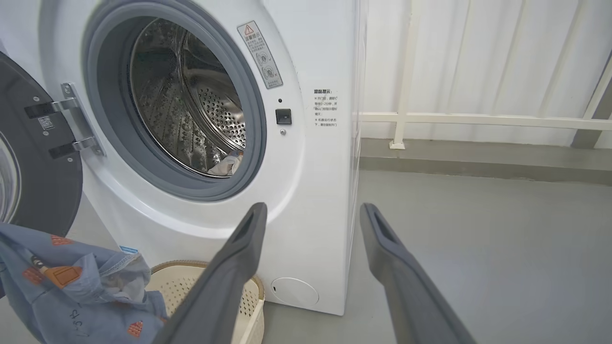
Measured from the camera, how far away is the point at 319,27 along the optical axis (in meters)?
0.244

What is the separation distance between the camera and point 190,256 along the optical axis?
20.16 inches

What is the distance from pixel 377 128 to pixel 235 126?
0.695 m

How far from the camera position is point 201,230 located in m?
0.474

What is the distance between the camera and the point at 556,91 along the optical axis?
0.853m

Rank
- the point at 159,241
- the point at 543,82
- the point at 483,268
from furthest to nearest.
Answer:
the point at 543,82 → the point at 483,268 → the point at 159,241

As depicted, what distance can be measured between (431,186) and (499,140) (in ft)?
1.584

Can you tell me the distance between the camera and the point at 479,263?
594mm

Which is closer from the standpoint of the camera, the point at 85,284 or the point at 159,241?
the point at 85,284

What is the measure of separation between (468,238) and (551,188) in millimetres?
499

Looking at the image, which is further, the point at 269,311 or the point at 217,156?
the point at 217,156

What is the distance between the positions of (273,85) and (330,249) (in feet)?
0.910

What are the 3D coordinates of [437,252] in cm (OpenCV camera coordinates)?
(36.0, 22.3, 63.9)

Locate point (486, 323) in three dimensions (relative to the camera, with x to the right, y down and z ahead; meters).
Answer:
(0.377, 0.318, 0.469)

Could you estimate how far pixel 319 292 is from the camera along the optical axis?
46.3 cm

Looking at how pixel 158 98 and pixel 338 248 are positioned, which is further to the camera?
pixel 158 98

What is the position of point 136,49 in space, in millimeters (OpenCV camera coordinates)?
(-305, -219, 401)

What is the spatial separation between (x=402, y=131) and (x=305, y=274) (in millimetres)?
796

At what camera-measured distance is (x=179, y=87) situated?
65.0cm

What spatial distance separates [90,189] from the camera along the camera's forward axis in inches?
18.77

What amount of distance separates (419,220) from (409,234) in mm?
77

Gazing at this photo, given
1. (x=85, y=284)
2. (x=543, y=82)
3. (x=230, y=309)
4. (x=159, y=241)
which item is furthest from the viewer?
(x=543, y=82)

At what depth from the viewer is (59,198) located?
38.4 cm
